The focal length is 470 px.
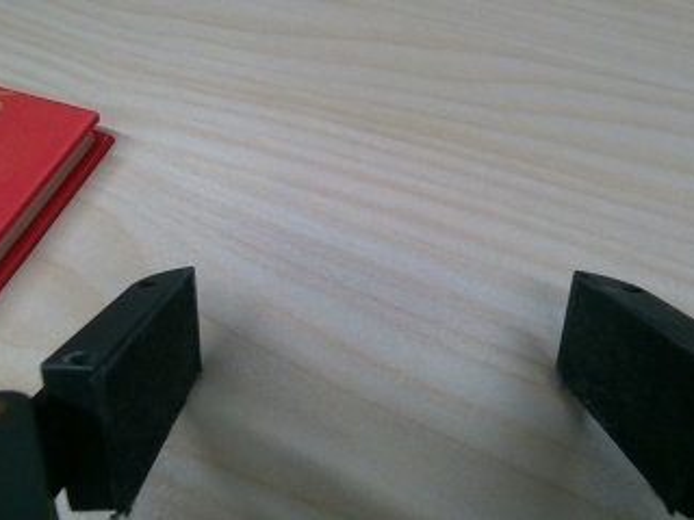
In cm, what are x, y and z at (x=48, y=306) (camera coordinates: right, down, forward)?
(-6.9, 1.1, 10.6)

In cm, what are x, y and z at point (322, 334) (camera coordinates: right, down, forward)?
(-0.6, 1.7, 10.5)

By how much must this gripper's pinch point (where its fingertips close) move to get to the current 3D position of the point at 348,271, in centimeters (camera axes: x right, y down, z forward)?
(-0.5, -0.6, 0.1)

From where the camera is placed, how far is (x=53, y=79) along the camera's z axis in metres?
0.144

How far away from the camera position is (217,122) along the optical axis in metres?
0.137

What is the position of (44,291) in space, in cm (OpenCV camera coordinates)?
(-7.1, 0.7, 10.8)

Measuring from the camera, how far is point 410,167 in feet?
0.426

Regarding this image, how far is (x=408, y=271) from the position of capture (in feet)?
0.373

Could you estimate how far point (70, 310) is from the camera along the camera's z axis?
106mm

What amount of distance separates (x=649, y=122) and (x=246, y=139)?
11.9cm

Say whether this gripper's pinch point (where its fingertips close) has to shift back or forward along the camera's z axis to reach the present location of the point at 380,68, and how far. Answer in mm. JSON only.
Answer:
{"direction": "forward", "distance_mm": 38}

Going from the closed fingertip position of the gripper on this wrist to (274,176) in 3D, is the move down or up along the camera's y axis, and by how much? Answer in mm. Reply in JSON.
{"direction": "up", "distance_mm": 31}

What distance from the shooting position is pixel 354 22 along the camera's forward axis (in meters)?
0.162

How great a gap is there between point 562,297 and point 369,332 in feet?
0.152

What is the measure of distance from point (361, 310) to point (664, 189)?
0.090 meters

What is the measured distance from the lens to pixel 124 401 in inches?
2.48

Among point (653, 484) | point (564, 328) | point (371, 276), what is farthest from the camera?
point (371, 276)

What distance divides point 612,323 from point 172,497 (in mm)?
84

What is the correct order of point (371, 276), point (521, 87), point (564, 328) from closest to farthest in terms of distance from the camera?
point (564, 328), point (371, 276), point (521, 87)

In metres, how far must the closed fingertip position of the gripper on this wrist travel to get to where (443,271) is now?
0.019

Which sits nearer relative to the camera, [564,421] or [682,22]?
[564,421]

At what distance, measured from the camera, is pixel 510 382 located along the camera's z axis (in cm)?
10.1

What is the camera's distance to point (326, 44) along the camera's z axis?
155 mm

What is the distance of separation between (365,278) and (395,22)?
100 millimetres

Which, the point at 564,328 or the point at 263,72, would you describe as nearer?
the point at 564,328

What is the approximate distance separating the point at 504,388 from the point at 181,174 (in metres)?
0.097
